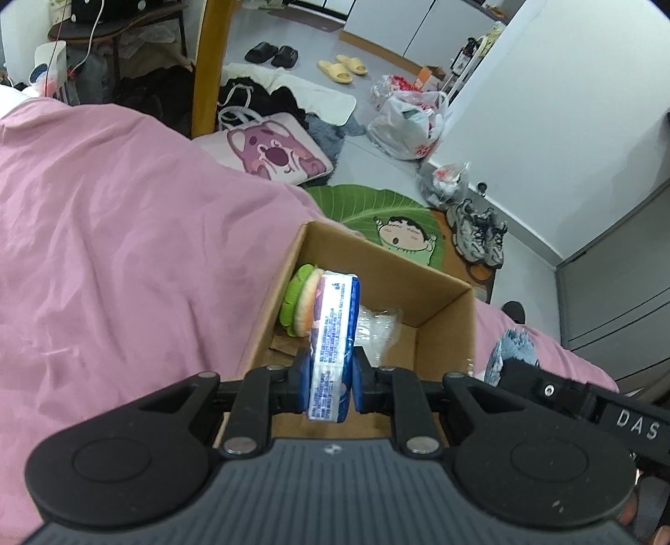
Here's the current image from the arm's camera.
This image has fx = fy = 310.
Can you tell me which is farther away, the blue-and-white tissue pack at x=332, y=335 or the burger-shaped toy at x=300, y=305?
I think the burger-shaped toy.
Tell me: the cardboard box at x=443, y=330 or the spot at x=426, y=130, which is nearer the camera?
The cardboard box at x=443, y=330 sits closer.
Check which of the spot at x=205, y=349 and the spot at x=583, y=272 is farther from the camera.
Farther: the spot at x=583, y=272
Which one is more distant from the lens: the spot at x=190, y=291 or the spot at x=362, y=97?
I'd go with the spot at x=362, y=97.
